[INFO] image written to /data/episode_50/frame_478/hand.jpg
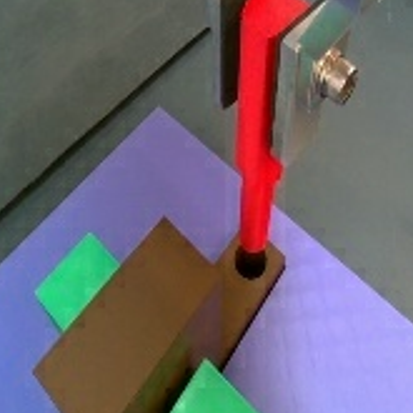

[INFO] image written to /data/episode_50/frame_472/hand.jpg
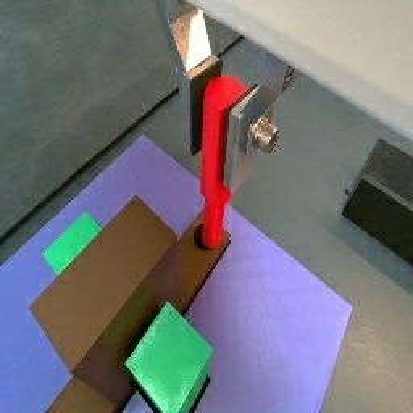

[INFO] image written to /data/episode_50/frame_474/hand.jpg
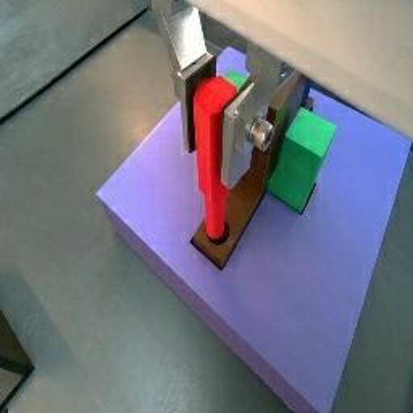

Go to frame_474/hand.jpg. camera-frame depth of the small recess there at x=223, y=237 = 8.2 in
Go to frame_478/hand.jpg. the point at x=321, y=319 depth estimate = 8.6 in
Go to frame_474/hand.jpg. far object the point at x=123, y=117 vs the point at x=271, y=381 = The point at x=123, y=117
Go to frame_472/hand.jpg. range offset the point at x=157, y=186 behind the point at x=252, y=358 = 2.7 in
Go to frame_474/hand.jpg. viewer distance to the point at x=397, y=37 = 2.1 in
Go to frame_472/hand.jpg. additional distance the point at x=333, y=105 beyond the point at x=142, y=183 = 6.4 in
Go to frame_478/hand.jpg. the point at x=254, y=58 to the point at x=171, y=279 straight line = 2.6 in
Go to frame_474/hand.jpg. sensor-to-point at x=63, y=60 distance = 16.1 in
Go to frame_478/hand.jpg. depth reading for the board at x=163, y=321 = 5.4 in
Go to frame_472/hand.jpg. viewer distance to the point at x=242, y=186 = 12.4 in
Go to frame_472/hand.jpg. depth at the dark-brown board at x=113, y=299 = 4.2 in
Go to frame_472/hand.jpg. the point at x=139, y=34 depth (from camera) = 14.0 in
